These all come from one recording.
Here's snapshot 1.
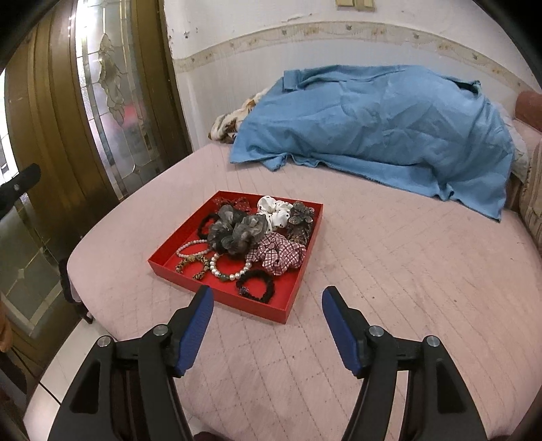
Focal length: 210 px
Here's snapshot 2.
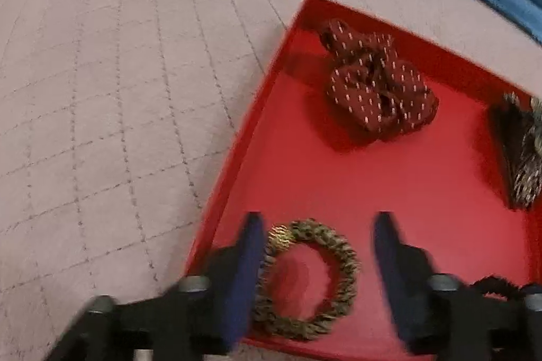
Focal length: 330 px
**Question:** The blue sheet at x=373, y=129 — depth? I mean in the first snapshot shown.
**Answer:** 48.1cm

